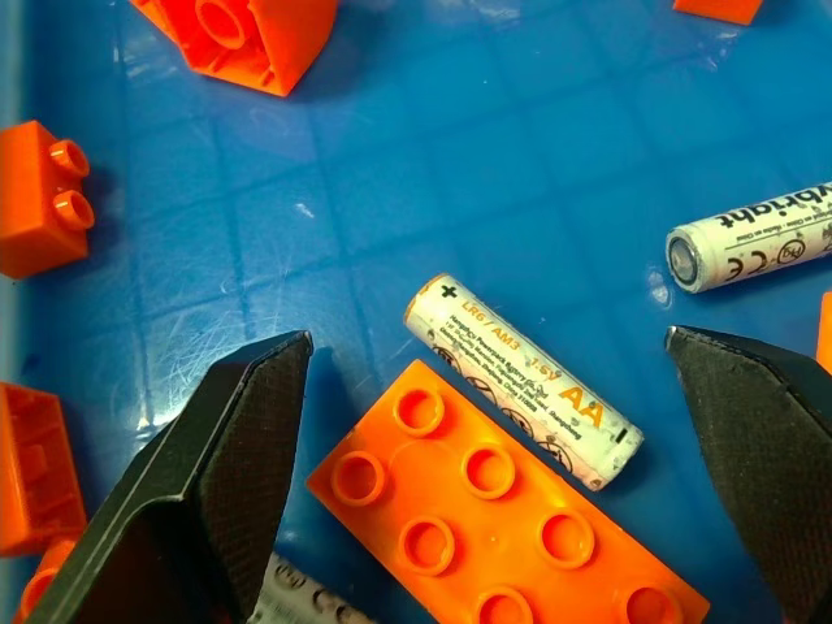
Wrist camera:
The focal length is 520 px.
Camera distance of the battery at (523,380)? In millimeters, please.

96

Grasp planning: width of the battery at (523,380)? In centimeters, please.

1.4

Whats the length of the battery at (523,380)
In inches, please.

1.9

